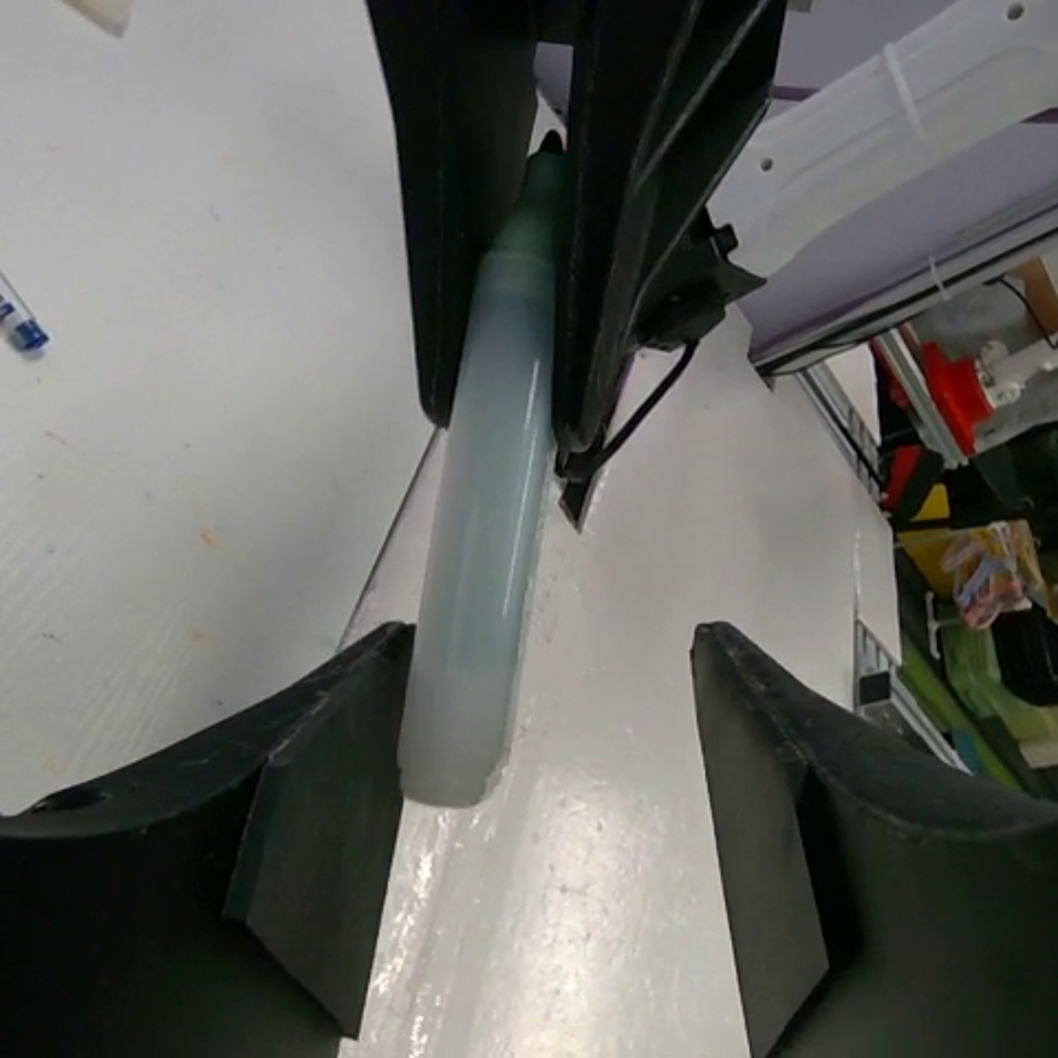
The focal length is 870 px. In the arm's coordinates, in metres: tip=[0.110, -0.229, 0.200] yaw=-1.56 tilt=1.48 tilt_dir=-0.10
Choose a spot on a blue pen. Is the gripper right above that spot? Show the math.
Blue pen: at (1, 287)
Spot straight below the gripper: (70, 815)
Gap right in the picture ≈ -0.073 m
Gap up in the picture ≈ 0.161 m
Picture right, in the arm's axes = (cos(yaw), sin(yaw)) = (cos(-1.56), sin(-1.56)) = (0.011, -1.000)
Picture up, in the arm's axes = (-sin(yaw), cos(yaw)) = (1.000, 0.011)
Move = gap right × picture right + gap up × picture up = -0.073 × (0.011, -1.000) + 0.161 × (1.000, 0.011) = (0.160, 0.075) m
New position = tip + move = (0.110, -0.229) + (0.160, 0.075) = (0.270, -0.154) m
Distance to move = √(0.160² + 0.075²) = 0.177 m
Lined up (within 0.02 m)? 0.177 ≥ 0.02, so no
